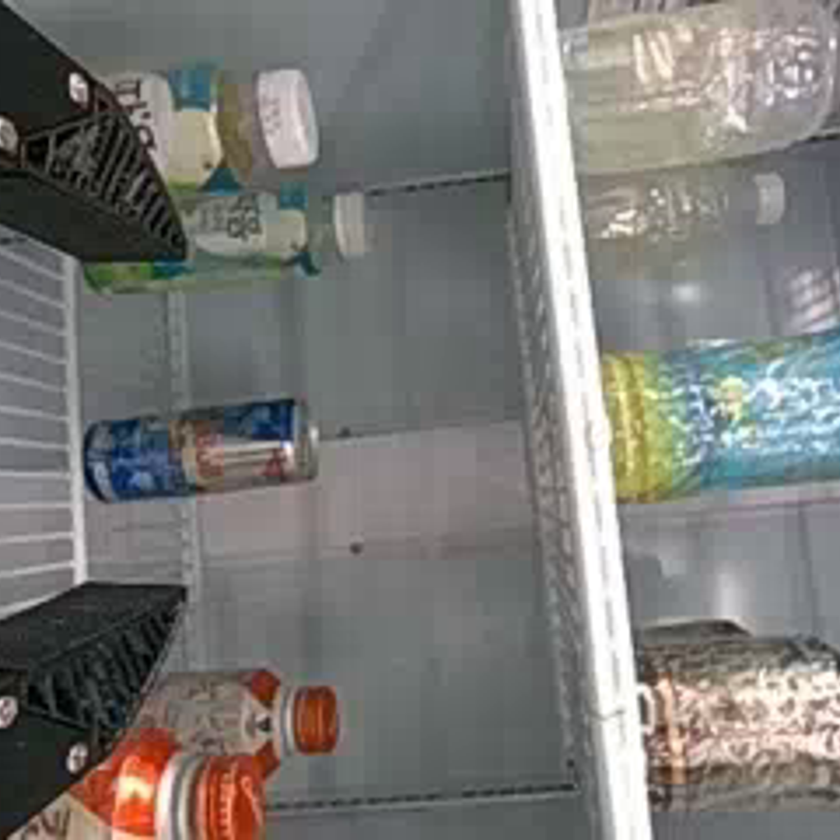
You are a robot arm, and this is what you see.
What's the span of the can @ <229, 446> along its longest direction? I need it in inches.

5.3

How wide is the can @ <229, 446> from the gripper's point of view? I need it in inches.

2.0

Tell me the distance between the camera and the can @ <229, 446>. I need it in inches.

17.3

